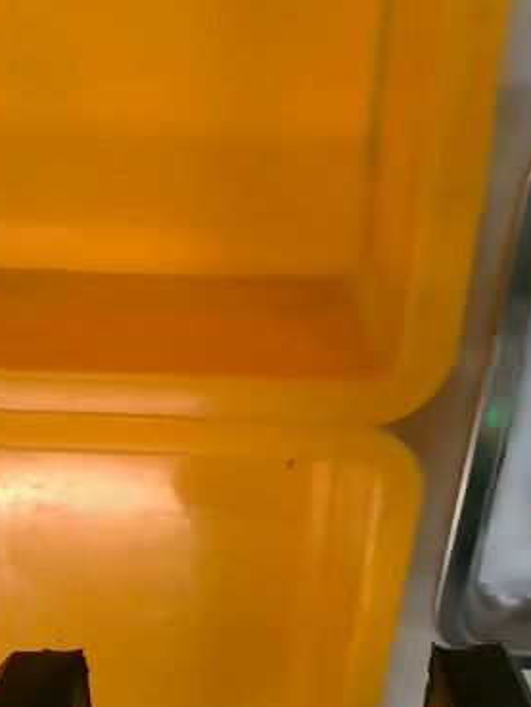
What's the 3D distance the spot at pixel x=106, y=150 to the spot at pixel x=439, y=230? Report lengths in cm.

The actual distance between the spot at pixel x=106, y=150 and the spot at pixel x=439, y=230 is close to 12.2 cm.

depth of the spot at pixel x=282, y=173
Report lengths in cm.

The picture puts the spot at pixel x=282, y=173 at a depth of 26.3 cm.

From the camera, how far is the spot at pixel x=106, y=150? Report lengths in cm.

Measured from the camera, the spot at pixel x=106, y=150 is 25.9 cm away.

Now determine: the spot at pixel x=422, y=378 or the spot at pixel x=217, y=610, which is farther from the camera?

Ranking the spot at pixel x=422, y=378 and the spot at pixel x=217, y=610 by depth, the farther comes out as the spot at pixel x=217, y=610.

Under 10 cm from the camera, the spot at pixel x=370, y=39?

No.

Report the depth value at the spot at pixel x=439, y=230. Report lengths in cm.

Measured from the camera, the spot at pixel x=439, y=230 is 20.5 cm away.

